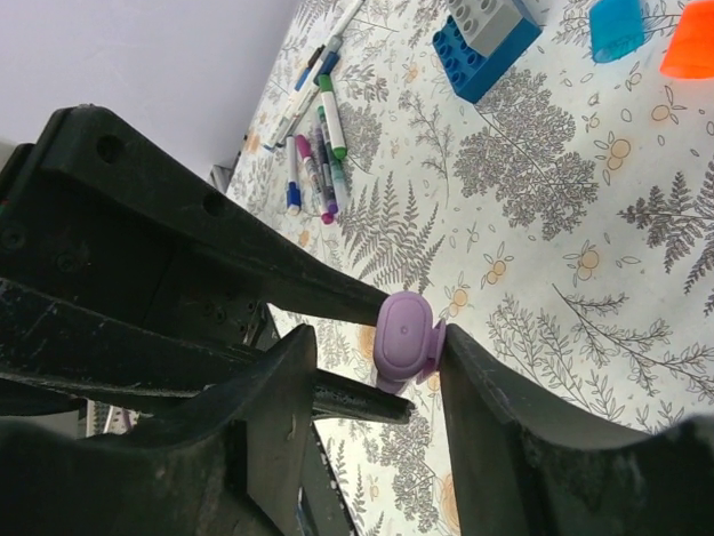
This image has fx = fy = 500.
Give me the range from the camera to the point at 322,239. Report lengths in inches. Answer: 19.8 inches.
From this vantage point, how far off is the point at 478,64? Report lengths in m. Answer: 0.324 metres.
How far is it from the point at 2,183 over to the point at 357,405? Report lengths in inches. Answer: 4.6 inches.
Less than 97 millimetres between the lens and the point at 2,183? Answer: No.
